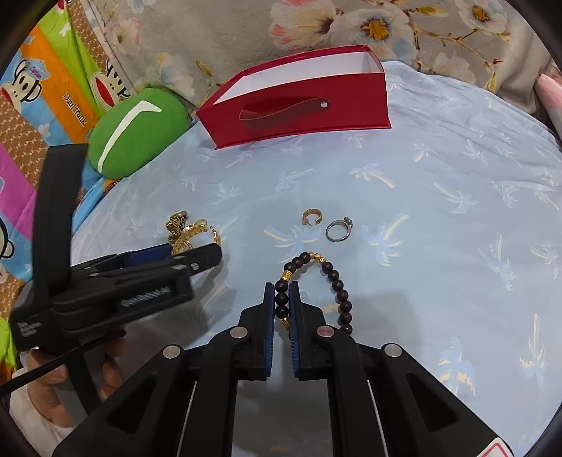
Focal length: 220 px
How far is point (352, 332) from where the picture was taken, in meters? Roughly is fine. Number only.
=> 0.12
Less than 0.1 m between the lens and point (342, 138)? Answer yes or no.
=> no
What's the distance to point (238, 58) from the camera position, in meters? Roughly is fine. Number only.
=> 0.44
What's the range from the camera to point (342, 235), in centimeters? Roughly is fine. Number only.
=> 17
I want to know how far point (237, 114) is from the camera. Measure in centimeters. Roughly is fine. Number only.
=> 32
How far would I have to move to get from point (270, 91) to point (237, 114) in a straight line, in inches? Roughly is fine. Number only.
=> 3
